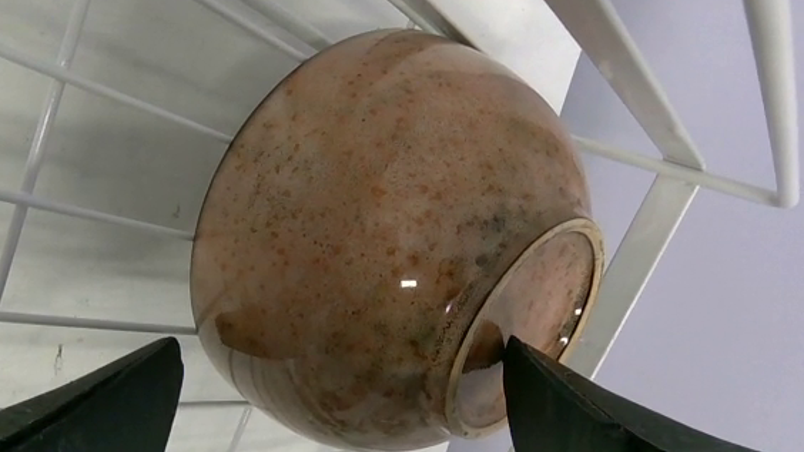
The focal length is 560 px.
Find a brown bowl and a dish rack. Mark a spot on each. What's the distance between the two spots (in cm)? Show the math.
Brown bowl: at (397, 223), depth: about 12.0 cm
Dish rack: at (99, 69), depth: about 15.3 cm
Offset in the image plane: about 9.2 cm
Depth offset = 15.3 - 12.0 = 3.3 cm
Total distance = sqrt(offset in the image plane^2 + depth offset^2) = sqrt(9.2^2 + 3.3^2) = 9.8 cm
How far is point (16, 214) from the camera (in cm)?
15.6
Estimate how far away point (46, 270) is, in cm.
16.8
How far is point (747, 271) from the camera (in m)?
0.297
